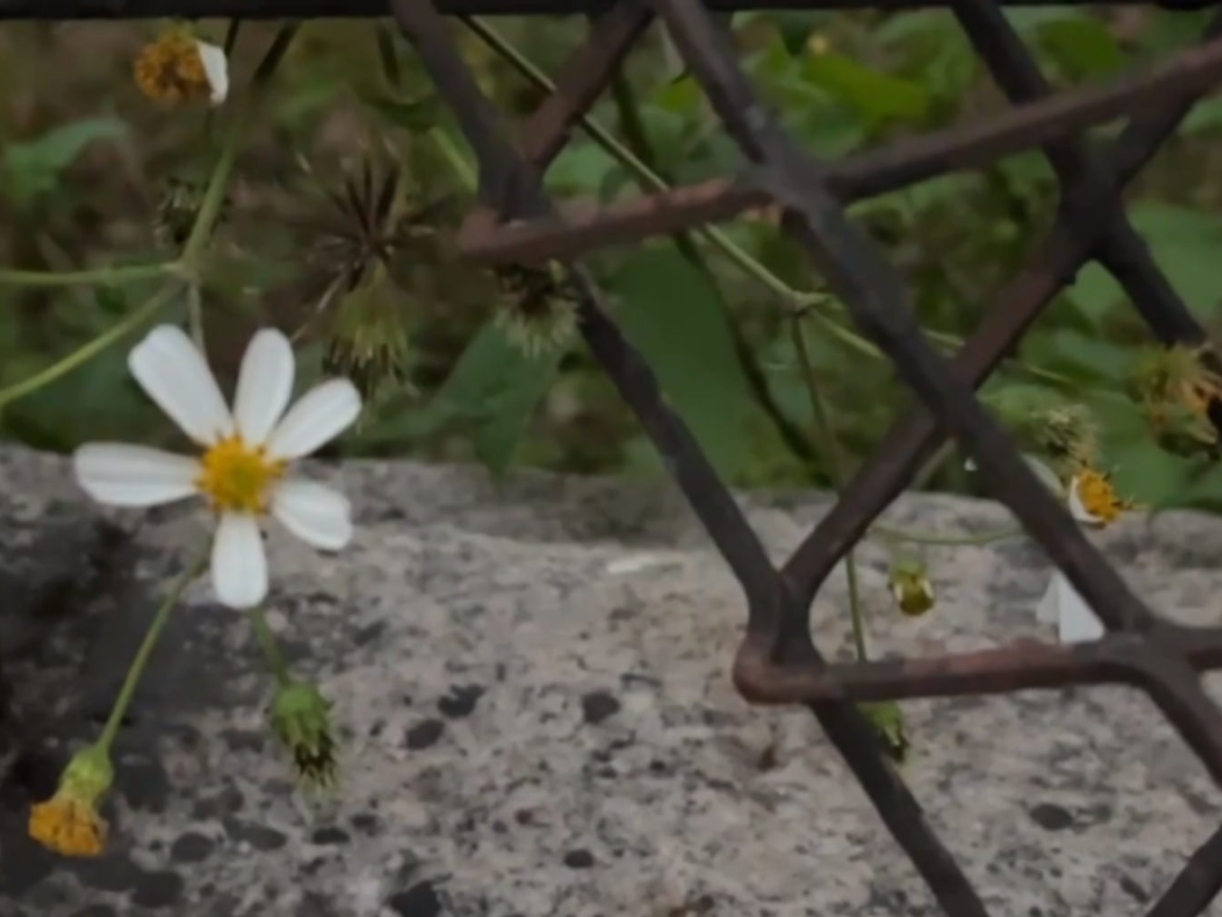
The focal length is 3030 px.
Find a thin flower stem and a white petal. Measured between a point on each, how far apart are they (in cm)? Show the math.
Thin flower stem: pixel (711, 229), depth ≈ 36.0 cm
White petal: pixel (134, 474), depth ≈ 33.6 cm
Gap across the image ≈ 7.2 cm
Depth gap = 36.0 - 33.6 = 2.4 cm
Straight-line distance = √(gap across the image² + depth gap²) = √(7.2² + 2.4²) = 7.6 cm
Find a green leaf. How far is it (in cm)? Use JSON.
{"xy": [688, 349], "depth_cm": 42.7}
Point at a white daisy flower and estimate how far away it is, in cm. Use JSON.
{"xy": [232, 453], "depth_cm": 34.0}
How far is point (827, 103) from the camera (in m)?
0.53
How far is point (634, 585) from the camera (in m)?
0.50
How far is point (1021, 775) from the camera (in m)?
0.45
